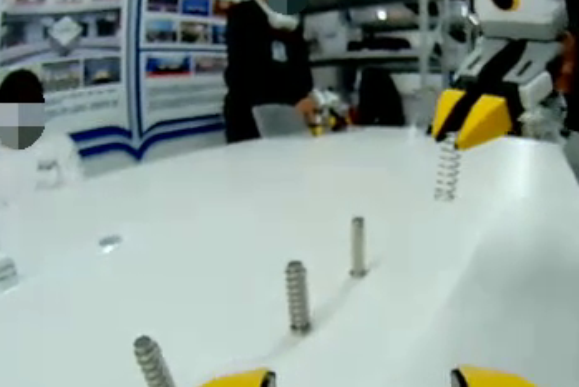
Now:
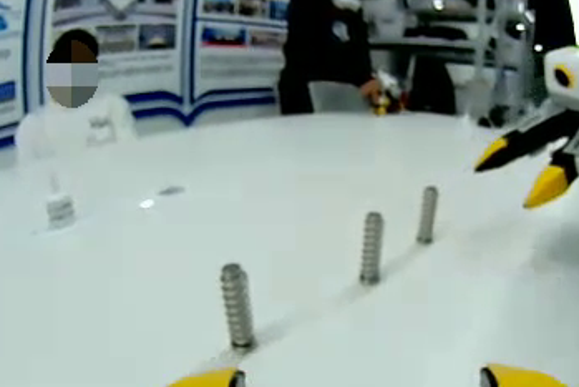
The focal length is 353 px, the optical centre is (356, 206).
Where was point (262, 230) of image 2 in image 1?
[197, 278]
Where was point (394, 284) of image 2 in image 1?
[328, 330]
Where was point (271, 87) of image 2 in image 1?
[217, 113]
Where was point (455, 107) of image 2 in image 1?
[403, 117]
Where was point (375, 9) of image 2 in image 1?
[317, 25]
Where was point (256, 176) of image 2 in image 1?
[194, 216]
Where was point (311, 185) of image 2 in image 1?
[249, 221]
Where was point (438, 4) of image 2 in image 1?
[382, 14]
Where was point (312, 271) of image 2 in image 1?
[245, 322]
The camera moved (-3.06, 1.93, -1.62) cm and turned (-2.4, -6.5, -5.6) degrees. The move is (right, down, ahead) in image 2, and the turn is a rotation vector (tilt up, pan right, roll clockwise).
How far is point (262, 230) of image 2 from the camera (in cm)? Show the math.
Same point in image 1: (197, 278)
Lens distortion: too large to triangulate
Estimated depth ≈ 36.0 cm
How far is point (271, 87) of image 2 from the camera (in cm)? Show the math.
Same point in image 1: (217, 113)
Lens distortion: too large to triangulate
Estimated depth ≈ 260.4 cm
